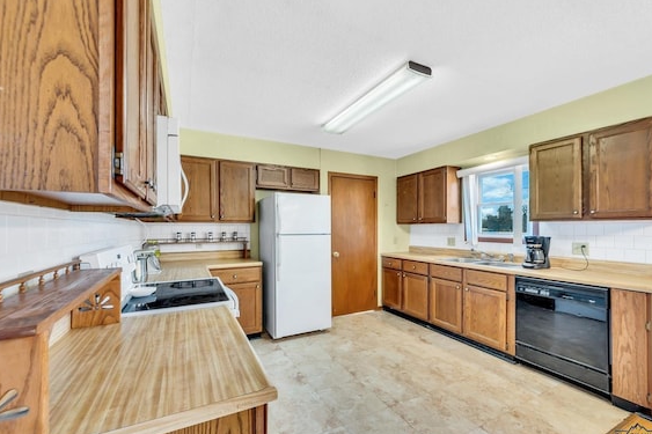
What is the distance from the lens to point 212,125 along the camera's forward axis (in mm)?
3077

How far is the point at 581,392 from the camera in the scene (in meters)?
2.28

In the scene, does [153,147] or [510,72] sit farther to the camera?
[510,72]

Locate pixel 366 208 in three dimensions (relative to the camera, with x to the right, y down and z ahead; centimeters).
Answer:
(59, -13, 435)

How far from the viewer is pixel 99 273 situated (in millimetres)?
1078

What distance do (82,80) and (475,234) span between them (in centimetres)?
404

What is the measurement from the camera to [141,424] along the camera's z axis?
2.01 ft

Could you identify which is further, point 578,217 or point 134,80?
point 578,217

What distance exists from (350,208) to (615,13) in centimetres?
304

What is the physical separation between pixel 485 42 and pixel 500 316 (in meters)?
2.33

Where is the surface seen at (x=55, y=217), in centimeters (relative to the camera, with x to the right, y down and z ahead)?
(-103, 0, 104)

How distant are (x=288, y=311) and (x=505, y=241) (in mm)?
2633

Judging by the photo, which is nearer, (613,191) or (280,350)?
(613,191)

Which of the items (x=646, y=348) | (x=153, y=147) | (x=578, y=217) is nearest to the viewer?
(x=153, y=147)

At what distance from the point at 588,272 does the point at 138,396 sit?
127 inches

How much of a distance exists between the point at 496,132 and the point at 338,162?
190 cm

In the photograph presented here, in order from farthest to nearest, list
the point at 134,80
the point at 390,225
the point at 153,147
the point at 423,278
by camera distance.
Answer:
the point at 390,225, the point at 423,278, the point at 153,147, the point at 134,80

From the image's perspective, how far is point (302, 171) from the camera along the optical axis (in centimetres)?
381

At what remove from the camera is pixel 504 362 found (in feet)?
8.97

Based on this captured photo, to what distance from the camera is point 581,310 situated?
229 cm

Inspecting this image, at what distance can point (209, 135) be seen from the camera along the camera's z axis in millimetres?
3278

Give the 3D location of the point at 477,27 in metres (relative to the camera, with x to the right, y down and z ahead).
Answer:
(0.83, -1.05, 1.62)

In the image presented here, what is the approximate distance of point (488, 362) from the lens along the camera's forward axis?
2.73 m
